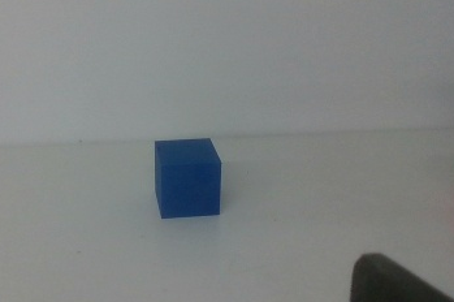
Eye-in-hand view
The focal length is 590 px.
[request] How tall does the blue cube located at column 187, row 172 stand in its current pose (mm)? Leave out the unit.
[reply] 54
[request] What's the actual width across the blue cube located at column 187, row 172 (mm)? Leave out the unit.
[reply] 54
